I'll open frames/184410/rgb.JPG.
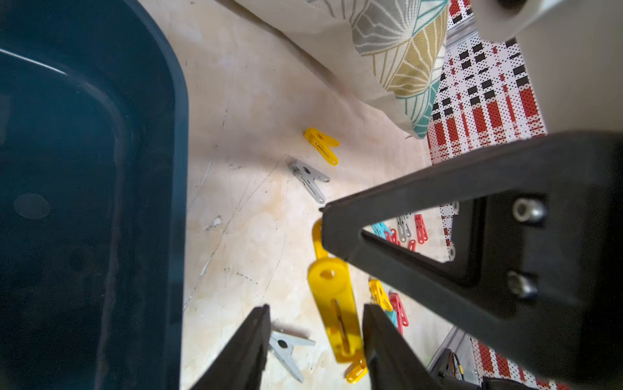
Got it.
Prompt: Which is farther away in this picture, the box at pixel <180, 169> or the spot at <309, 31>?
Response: the spot at <309, 31>

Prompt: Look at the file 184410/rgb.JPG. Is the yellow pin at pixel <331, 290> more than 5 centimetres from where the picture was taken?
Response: yes

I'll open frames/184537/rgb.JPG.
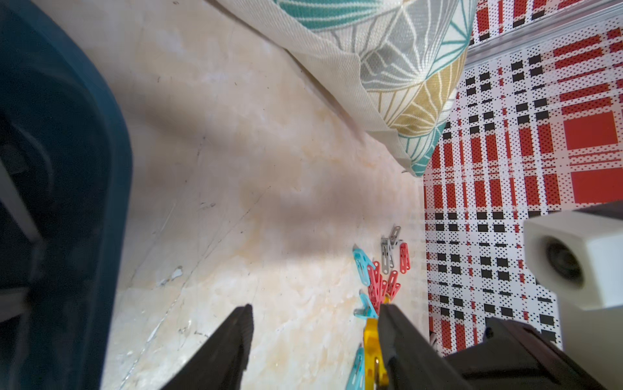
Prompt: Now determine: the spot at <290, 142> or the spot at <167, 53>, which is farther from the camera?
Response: the spot at <290, 142>

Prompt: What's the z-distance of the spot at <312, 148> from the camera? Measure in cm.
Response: 25.5 centimetres

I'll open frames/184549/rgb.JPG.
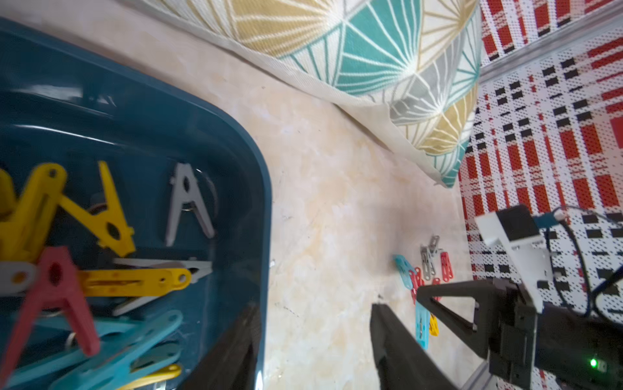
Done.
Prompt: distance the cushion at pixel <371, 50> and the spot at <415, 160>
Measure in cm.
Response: 18.9 centimetres

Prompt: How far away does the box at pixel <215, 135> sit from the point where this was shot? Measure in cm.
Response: 14.4 centimetres

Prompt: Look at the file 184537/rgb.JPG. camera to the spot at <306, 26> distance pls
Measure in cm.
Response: 13.0 centimetres

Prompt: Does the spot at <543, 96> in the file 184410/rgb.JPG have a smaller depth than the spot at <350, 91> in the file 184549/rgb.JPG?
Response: yes

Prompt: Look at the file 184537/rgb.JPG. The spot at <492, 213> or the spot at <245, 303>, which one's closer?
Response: the spot at <245, 303>

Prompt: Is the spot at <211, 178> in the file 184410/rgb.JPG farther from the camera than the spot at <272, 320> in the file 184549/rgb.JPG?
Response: no

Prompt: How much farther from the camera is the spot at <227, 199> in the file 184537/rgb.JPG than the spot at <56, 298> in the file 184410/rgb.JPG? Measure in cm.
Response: 7.0 centimetres

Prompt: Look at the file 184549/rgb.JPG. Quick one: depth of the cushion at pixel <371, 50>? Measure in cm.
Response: 16.5 centimetres

